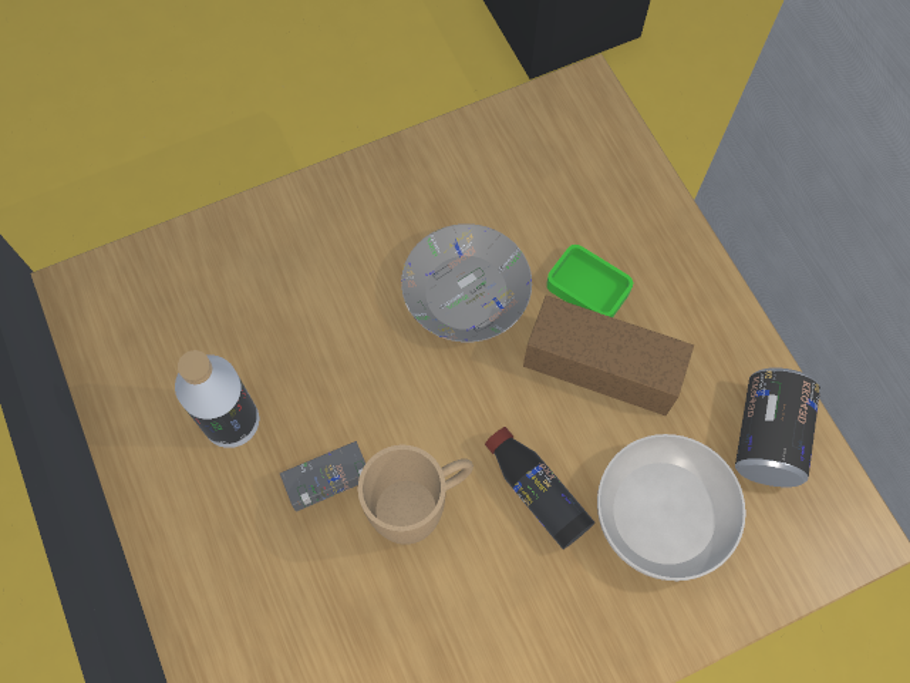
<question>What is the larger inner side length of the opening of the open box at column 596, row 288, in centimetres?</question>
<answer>~7.9 cm.</answer>
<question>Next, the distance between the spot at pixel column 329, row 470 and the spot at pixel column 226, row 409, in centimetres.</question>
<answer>~13.1 cm.</answer>
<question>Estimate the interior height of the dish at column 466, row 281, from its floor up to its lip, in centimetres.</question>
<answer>~2.9 cm.</answer>
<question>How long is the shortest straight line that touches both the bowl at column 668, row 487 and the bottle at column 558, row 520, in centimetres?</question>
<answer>~0.5 cm.</answer>
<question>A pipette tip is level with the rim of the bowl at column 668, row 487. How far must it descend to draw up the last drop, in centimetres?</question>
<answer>~3.5 cm.</answer>
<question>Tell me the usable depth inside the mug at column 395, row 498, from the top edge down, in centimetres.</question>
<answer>~10.0 cm.</answer>
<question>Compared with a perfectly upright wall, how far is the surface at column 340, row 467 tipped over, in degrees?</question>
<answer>~90 deg.</answer>
